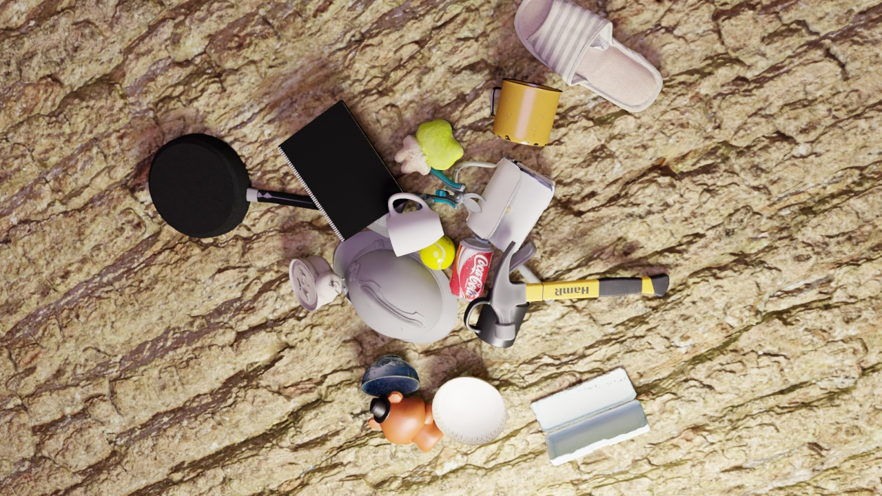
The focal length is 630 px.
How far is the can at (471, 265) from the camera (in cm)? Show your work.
Edges: (478, 238), (462, 300)
Real span ≈ 11.6 cm
Apparent span = sqrt((478 - 462)^2 + (300 - 238)^2) = 64 px
Depth = focal length * real span / apparent span = 630 * 11.6 / 64 = 114.2 cm
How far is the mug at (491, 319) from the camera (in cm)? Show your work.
Edges: (466, 308), (519, 329)
Real span ≈ 10.5 cm
Apparent span = sqrt((519 - 466)^2 + (329 - 308)^2) = 57 px
Depth = focal length * real span / apparent span = 630 * 10.5 / 57 = 116.1 cm
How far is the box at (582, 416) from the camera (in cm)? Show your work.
Edges: (545, 443), (641, 405)
Real span ≈ 19.5 cm
Apparent span = sqrt((641 - 545)^2 + (443 - 405)^2) = 103 px
Depth = focal length * real span / apparent span = 630 * 19.5 / 103 = 119.3 cm
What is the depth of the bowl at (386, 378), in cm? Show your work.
Edges: (362, 378), (419, 378)
Real span ≈ 11.2 cm
Apparent span = 419 - 362 = 57 px
Depth = focal length * real span / apparent span = 630 * 11.2 / 57 = 123.8 cm
